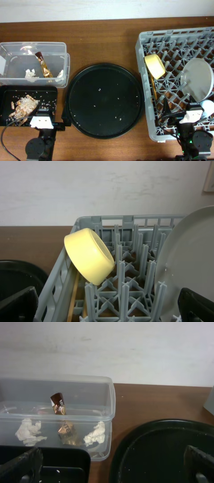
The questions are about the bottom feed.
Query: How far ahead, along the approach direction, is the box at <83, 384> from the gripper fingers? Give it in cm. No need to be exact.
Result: 31
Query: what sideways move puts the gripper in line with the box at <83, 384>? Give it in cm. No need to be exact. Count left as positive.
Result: 9
